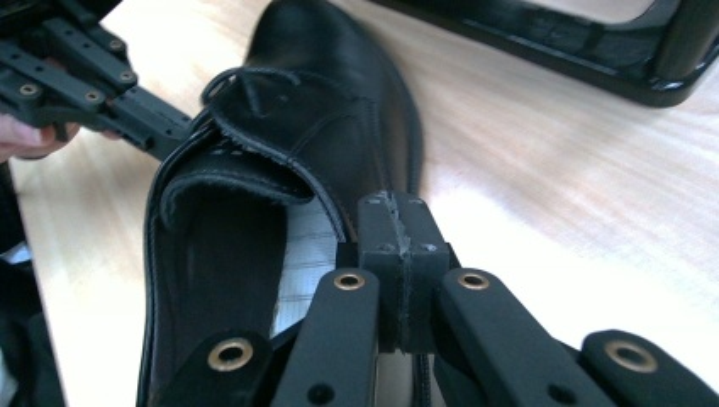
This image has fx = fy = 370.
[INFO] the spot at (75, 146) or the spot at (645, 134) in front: spot at (645, 134)
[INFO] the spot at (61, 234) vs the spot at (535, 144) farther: spot at (61, 234)
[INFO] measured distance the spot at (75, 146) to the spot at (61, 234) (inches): 4
